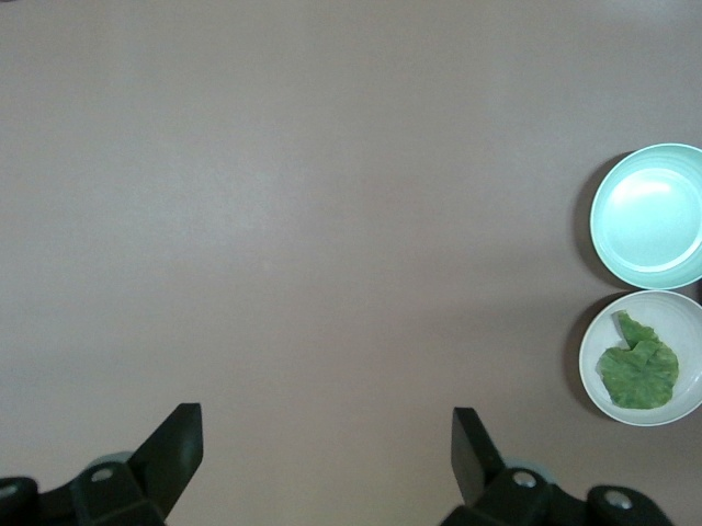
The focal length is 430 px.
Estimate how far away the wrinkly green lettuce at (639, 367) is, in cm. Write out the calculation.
Real size ≈ 11.6 cm
Edge pixels: (624, 407), (653, 331)
Apparent size = √((653 − 624)² + (407 − 331)²) = 81 px
Depth = focal length × real size ÷ apparent size = 430 × 11.6 ÷ 81 = 61.6 cm
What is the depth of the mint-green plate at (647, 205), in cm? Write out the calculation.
Real size ≈ 19.0 cm
Edge pixels: (646, 148), (646, 287)
Apparent size = 287 − 148 = 139 px
Depth = focal length × real size ÷ apparent size = 430 × 19.0 ÷ 139 = 58.8 cm
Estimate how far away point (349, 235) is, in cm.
60.7
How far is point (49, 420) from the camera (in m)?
0.65
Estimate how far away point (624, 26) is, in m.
0.57
